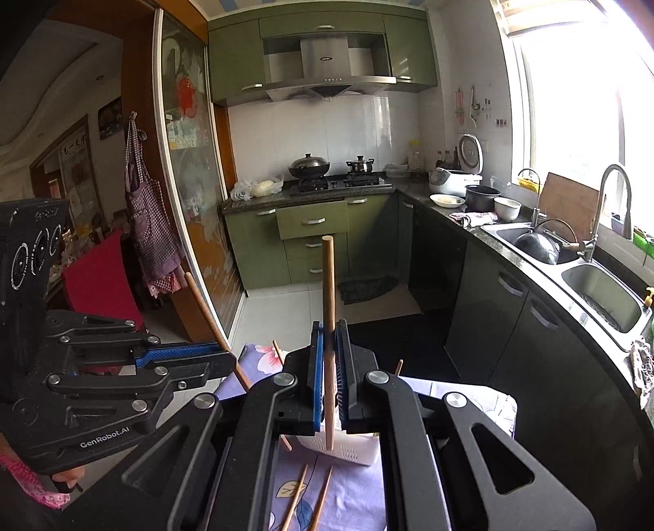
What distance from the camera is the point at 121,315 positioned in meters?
0.989

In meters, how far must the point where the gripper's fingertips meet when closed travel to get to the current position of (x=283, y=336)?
1.616

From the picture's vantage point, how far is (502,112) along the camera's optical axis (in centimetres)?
102.4

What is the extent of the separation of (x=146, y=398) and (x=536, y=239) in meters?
1.199

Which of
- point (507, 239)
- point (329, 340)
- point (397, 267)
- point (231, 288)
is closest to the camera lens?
point (329, 340)

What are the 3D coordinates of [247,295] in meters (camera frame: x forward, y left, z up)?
(2.111, 0.672, -0.229)

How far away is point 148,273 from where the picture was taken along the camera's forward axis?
46.43 inches

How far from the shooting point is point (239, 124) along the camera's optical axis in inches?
73.40

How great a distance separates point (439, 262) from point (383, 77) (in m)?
1.343

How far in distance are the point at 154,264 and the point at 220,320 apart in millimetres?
565

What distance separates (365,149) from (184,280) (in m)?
1.814

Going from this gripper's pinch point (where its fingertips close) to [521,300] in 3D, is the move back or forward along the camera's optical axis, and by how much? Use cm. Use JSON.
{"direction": "forward", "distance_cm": 50.5}

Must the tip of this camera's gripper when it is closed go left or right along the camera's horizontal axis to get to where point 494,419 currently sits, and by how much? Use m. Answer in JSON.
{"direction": "right", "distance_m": 0.325}

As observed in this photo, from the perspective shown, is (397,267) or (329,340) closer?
(329,340)

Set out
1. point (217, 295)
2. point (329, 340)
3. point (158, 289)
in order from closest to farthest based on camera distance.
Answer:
point (329, 340), point (158, 289), point (217, 295)

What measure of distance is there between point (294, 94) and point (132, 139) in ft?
4.274

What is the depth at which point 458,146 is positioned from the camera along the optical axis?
138.8cm

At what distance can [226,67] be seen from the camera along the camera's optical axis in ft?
4.301

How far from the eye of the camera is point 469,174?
127.9 centimetres

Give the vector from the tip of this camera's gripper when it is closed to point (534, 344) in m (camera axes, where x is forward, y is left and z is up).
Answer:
(0.437, -0.664, -0.200)

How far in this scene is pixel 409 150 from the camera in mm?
2091

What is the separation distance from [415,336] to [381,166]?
153.6 centimetres

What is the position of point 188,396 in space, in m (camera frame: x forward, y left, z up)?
(1.212, 0.821, -0.760)

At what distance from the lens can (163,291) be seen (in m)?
1.321

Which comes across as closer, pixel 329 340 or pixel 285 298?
pixel 329 340

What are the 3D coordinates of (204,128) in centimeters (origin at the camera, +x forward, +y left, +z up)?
(142.4, 84.7, 99.0)

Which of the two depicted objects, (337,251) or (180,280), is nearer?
(180,280)
